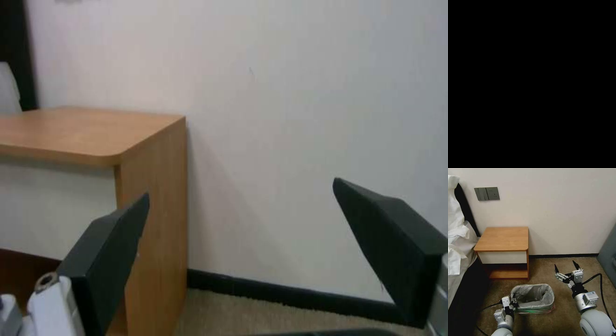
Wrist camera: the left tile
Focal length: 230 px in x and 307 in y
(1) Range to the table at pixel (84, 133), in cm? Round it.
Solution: About 44 centimeters from the camera.
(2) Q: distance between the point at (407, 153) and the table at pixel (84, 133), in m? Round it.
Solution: Looks like 0.78 meters.
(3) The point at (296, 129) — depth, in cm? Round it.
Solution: Roughly 63 centimeters from the viewpoint.
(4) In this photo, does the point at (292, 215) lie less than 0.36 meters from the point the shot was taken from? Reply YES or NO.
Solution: NO
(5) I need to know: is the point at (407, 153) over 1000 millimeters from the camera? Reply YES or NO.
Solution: NO
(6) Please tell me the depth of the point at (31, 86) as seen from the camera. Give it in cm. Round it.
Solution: That's 70 centimeters.
